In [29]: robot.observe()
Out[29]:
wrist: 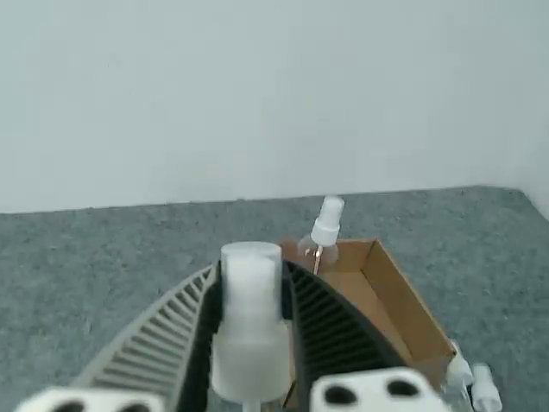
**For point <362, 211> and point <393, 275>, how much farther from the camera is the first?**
About 20.7 cm further away.

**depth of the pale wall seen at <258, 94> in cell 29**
Looks like 58.3 cm.

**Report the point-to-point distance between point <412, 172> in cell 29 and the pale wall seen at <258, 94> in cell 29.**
Somewhere around 35.5 cm.

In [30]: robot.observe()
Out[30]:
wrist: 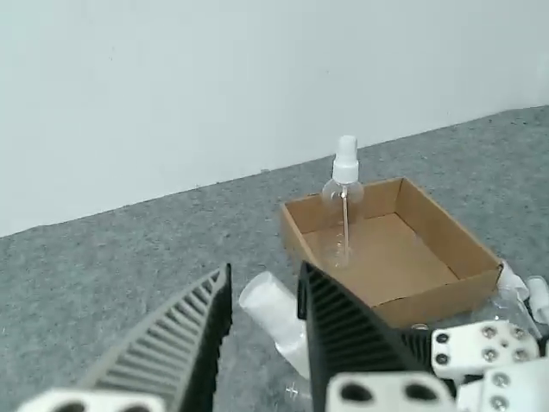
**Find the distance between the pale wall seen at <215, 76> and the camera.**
Maybe 51.1 cm.

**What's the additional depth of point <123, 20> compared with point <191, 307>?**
It's 33.8 cm deeper.

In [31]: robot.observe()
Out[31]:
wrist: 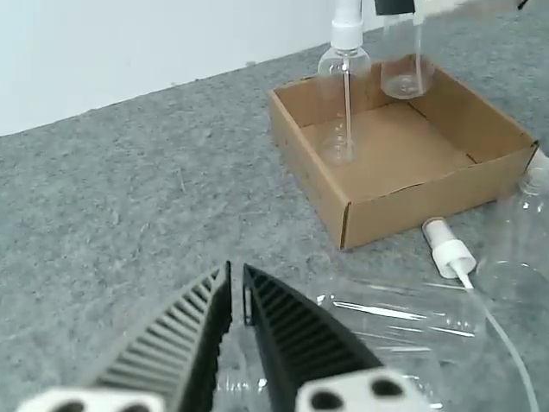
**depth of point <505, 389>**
That's 25.4 cm.

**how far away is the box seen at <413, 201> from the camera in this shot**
I'd say 32.5 cm.

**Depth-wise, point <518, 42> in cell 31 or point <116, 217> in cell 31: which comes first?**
The closer one is point <116, 217> in cell 31.

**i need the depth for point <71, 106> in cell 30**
Close to 46.0 cm.

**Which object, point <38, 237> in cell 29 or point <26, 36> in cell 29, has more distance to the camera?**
Point <38, 237> in cell 29, it's more distant.

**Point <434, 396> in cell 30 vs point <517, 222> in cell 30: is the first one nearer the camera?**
Yes.

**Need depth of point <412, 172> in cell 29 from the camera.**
Looks like 76.0 cm.

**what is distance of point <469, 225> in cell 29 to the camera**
Looks like 71.2 cm.

